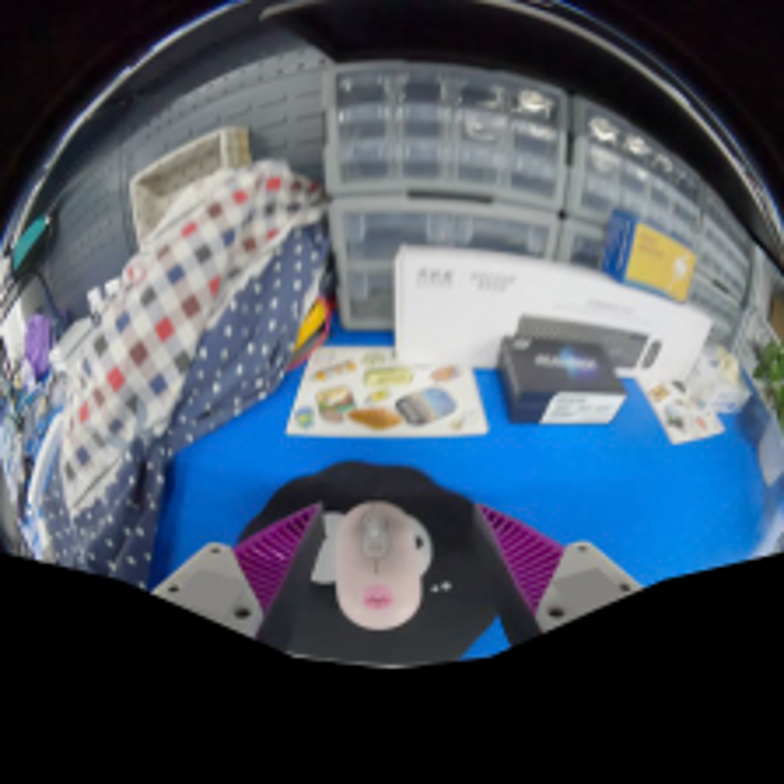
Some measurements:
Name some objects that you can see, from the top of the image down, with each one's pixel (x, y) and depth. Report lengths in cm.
clear plastic drawer cabinet: [365, 236]; 33.9 cm
clear plastic drawer cabinet: [579, 243]; 30.7 cm
black box: [544, 379]; 29.2 cm
sticker sheet: [344, 390]; 35.9 cm
pink computer mouse: [379, 568]; 18.2 cm
black mouse pad: [470, 586]; 19.5 cm

